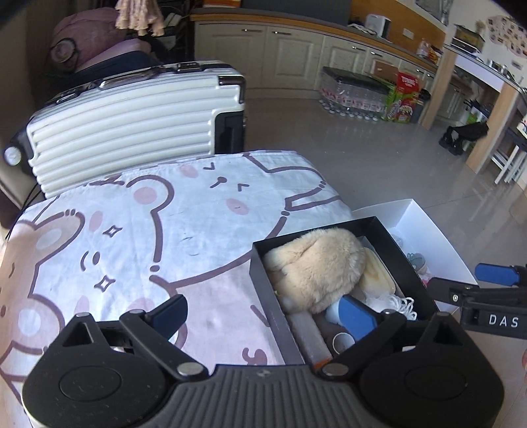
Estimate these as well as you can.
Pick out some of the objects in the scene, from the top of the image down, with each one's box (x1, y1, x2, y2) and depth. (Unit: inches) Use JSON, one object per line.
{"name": "white suitcase", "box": [23, 62, 245, 198], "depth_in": 13.6}
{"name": "water bottle pack", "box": [319, 67, 389, 121], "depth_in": 43.4}
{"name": "white box", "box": [352, 199, 477, 313], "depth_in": 25.2}
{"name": "black open box", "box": [250, 217, 438, 364], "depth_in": 14.1}
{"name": "beige plush toy", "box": [263, 228, 366, 313], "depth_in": 10.5}
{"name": "white cable", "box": [365, 295, 417, 320], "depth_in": 11.1}

